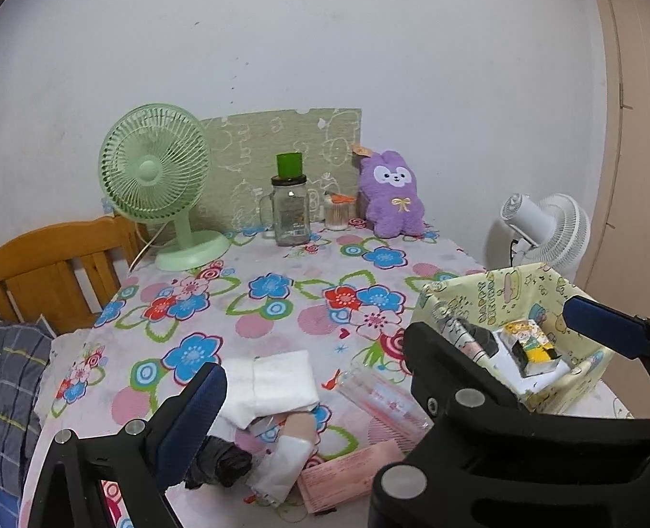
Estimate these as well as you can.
The range from the camera to the table at x=292, y=293 is 448 mm.
The picture puts the box at x=575, y=379 at a depth of 146 mm.
The distance from the camera to the point at x=389, y=332 comes out to 357 mm.
